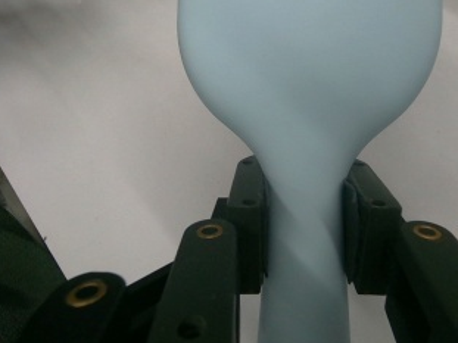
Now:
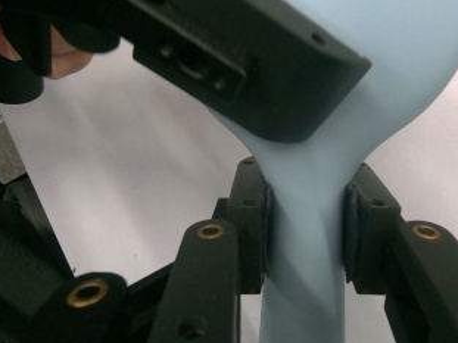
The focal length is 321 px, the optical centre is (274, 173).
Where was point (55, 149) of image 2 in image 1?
[20, 140]
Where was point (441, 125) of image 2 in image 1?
hidden
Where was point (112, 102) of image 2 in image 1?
[68, 92]
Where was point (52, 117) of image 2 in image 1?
[15, 113]
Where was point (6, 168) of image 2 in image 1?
hidden
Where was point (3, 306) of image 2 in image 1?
out of view
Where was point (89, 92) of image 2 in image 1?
[46, 86]
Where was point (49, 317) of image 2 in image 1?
on the gripper
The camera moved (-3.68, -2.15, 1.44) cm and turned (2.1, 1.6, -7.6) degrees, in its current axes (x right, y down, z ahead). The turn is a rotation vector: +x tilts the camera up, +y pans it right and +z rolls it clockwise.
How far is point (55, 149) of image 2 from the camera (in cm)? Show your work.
Match in image 1: (20, 140)
Lens distortion: small
Without the rotation = (20, 140) rotated by (-2.1, -1.6, 7.6) degrees = (12, 117)
Shift in x = 12 − 55 = -43 px
Pixels from centre = 12 − 274 = -262 px
Depth = (focal length × move right − pixels from centre × move ahead) / shift = (321 × (-3.68) − (-262) × 1.44) / (-43) = (-1181.28 − (-377.28)) / (-43) = -804 / (-43) = 18.7 cm
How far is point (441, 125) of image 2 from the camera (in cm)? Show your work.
Match in image 1: hidden, so can't triangulate
Depth by eye ≈ 18.2 cm
